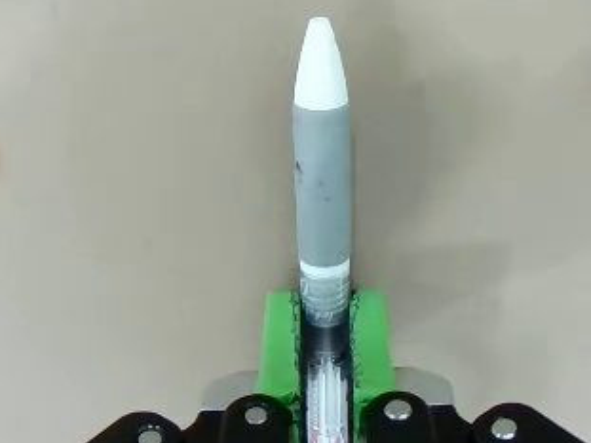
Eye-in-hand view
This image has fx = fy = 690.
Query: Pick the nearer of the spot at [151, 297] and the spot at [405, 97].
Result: the spot at [405, 97]
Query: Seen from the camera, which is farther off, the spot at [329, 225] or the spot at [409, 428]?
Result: the spot at [329, 225]
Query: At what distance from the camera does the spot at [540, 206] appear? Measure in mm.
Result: 154 millimetres
